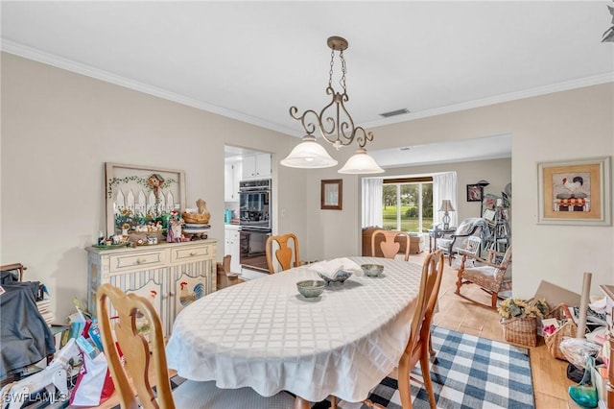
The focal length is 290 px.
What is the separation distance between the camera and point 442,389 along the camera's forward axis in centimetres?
197

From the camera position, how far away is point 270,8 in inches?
65.5

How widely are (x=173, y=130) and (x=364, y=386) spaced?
2903 mm

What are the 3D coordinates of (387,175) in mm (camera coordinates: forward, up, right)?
(8070, 827, 2264)

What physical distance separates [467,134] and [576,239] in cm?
143

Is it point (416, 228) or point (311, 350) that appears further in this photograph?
point (416, 228)

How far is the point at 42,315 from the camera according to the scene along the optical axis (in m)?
2.03

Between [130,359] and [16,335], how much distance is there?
1.45 meters

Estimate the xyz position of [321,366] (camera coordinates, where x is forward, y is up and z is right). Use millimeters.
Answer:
(1062, -601, 55)

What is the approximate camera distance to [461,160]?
6910 millimetres

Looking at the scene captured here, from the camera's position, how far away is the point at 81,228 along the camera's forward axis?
7.88 feet

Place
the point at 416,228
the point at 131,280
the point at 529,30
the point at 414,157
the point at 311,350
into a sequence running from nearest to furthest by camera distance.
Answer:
the point at 311,350, the point at 529,30, the point at 131,280, the point at 414,157, the point at 416,228

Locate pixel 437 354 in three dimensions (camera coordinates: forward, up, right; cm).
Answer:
(243, -128, 111)

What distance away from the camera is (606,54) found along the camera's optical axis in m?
2.19

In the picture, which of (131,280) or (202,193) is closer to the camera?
(131,280)

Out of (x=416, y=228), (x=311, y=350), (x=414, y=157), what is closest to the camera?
(x=311, y=350)

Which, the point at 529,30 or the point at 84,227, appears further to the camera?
the point at 84,227

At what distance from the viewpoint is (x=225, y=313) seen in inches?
55.6

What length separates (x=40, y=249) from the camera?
220 cm

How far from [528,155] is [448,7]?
1974mm

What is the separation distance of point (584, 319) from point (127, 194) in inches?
158

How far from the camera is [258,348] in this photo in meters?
1.09

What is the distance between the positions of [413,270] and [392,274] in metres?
0.23
